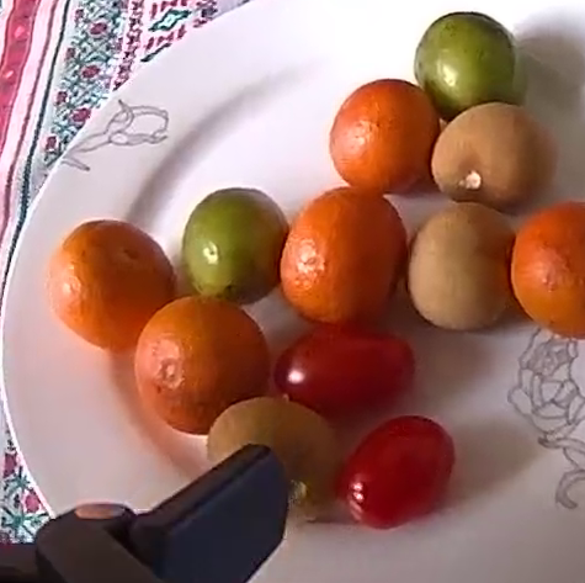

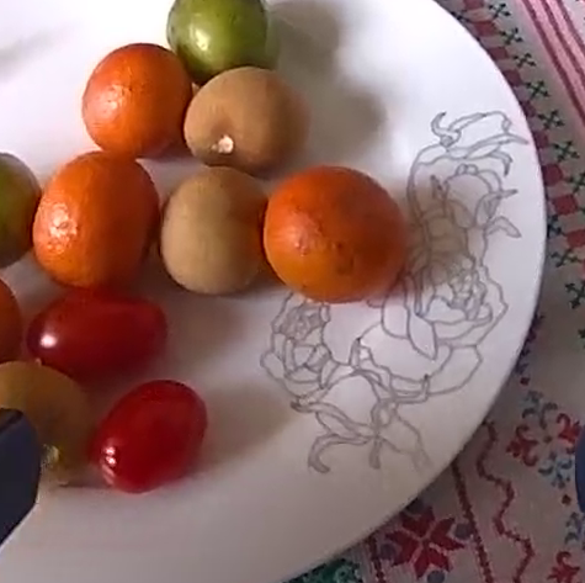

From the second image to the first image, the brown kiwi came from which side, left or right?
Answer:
left
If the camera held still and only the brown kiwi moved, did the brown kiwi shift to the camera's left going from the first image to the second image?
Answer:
yes
